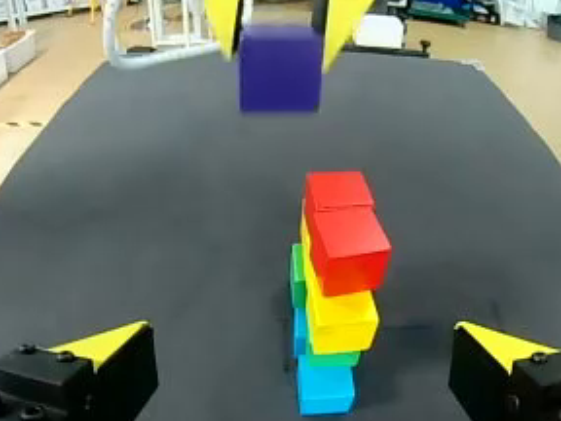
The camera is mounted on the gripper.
### Is it the purple cube near [281, 57] or the red cube near [351, 248] that's farther from the camera?
the red cube

### Could you estimate how far the yellow cube near [341, 320] is from the camera? Round it. Spell it out.
nineteen centimetres

### Confirm or deny: the purple cube near [281, 57] is wider than 5.4 centimetres. (yes/no)
no

